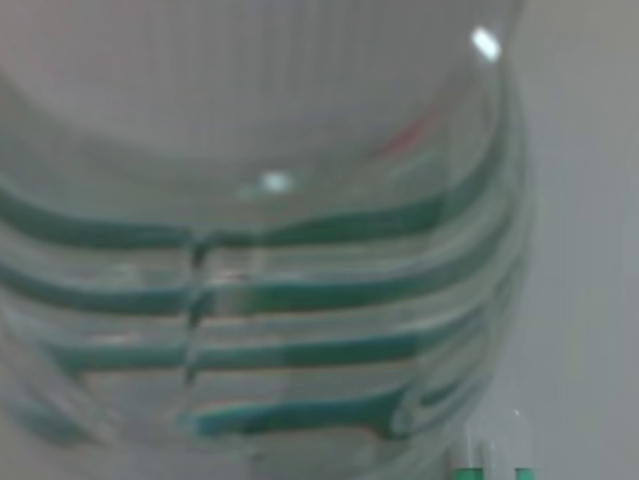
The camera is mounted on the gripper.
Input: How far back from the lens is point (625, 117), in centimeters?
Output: Approximately 23.1 centimeters.
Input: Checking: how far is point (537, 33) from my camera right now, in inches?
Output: 9.4 inches.
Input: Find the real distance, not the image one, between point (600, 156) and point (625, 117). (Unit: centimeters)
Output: About 1.2 centimeters, straight-line.
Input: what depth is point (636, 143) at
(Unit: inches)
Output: Point (636, 143) sits about 9.0 inches away.
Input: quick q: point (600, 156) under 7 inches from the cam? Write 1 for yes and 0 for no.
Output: 0
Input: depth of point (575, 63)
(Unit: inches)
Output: I'd estimate 9.3 inches.
